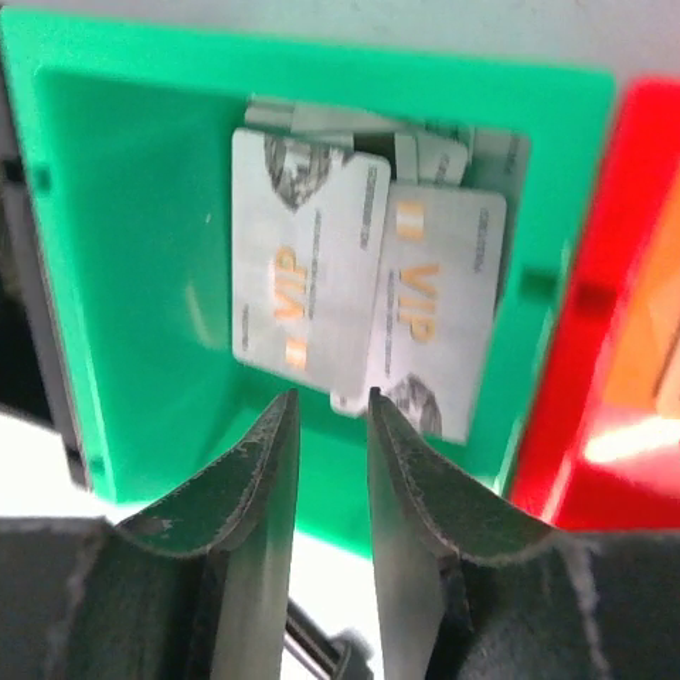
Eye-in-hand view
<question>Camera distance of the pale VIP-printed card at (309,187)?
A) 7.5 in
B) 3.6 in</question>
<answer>A</answer>
